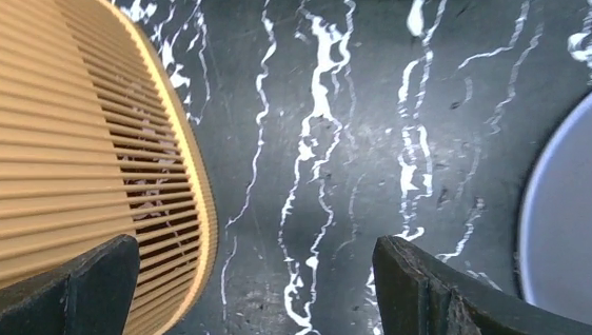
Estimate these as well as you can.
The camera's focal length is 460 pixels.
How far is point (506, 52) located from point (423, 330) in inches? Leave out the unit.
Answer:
9.3
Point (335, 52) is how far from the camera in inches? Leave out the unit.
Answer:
11.5
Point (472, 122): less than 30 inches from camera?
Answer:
Yes
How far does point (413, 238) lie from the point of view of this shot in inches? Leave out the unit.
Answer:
11.2
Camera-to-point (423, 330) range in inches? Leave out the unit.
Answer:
4.0
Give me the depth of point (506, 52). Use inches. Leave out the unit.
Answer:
11.4
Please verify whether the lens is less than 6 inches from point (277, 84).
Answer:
No
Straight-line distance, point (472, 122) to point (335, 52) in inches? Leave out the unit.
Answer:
3.8
